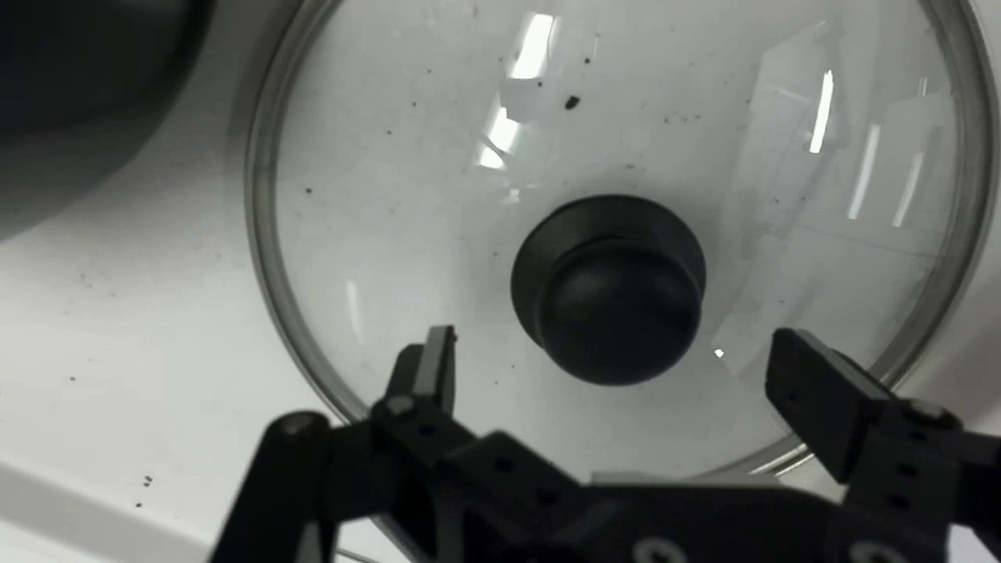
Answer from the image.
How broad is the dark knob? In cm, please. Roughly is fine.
6 centimeters
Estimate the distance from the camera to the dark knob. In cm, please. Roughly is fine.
18 centimeters
